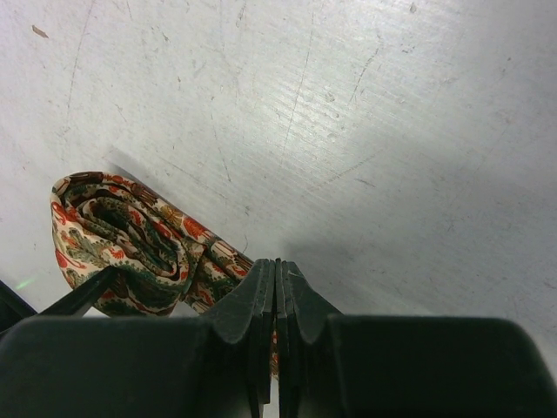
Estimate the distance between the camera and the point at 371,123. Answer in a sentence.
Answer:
The estimated depth of the point at 371,123 from the camera is 4.6 inches.
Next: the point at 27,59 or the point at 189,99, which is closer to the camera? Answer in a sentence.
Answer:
Between the point at 27,59 and the point at 189,99, the lens is nearest to the point at 189,99.
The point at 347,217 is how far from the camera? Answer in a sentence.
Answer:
The point at 347,217 has a depth from the camera of 5.4 inches.
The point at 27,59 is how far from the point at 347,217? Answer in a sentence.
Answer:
The segment joining the point at 347,217 and the point at 27,59 has a length of 7.9 inches.
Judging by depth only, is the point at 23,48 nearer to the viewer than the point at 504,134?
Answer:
No
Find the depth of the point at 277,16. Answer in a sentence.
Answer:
The distance between the lens and the point at 277,16 is 4.5 inches.
